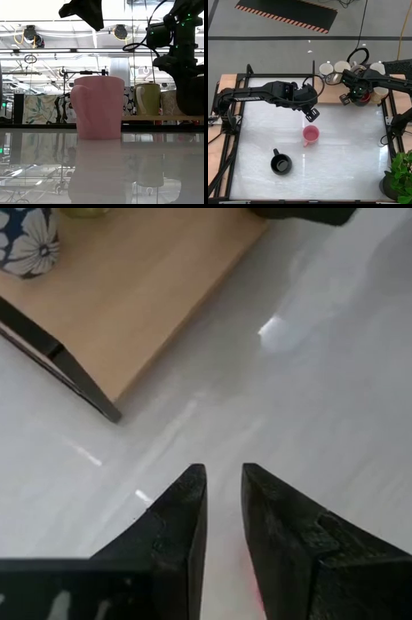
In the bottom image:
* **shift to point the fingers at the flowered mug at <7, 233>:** left by 150 mm and up by 91 mm
